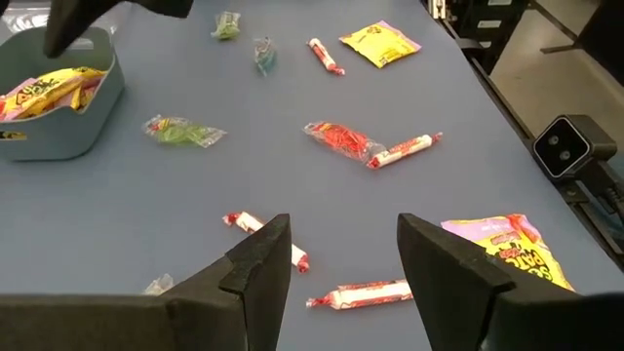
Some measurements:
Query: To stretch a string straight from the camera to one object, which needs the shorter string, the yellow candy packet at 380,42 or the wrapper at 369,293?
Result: the wrapper
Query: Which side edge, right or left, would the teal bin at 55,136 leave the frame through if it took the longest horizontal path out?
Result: right
